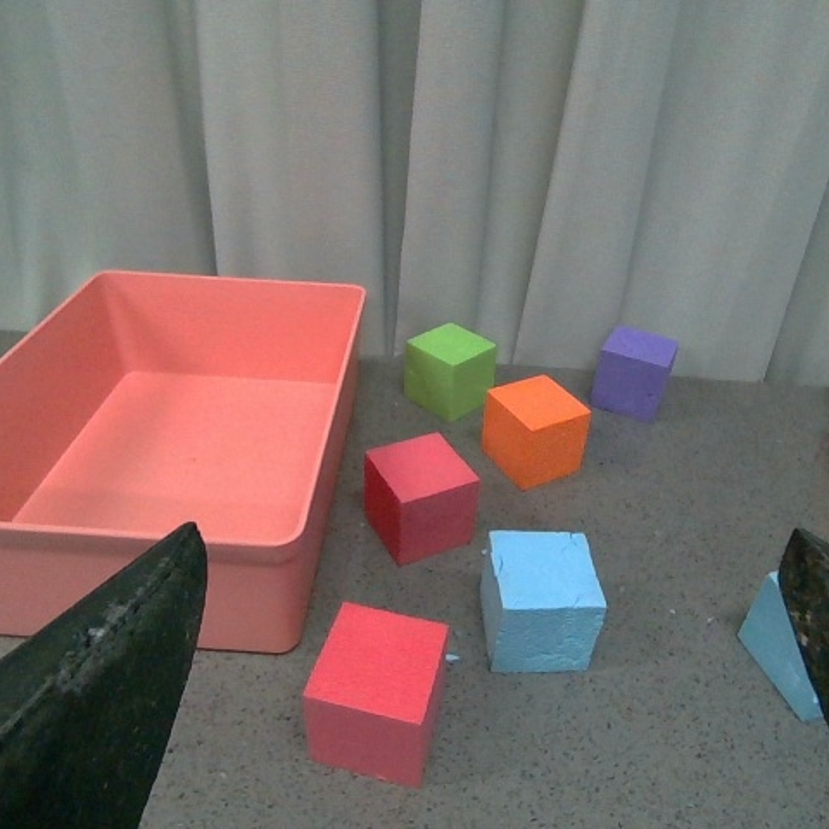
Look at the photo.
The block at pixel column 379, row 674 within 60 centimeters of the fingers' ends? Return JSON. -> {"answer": true}
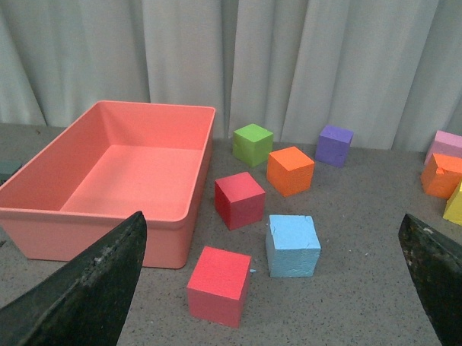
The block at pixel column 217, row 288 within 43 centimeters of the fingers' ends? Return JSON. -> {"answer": true}
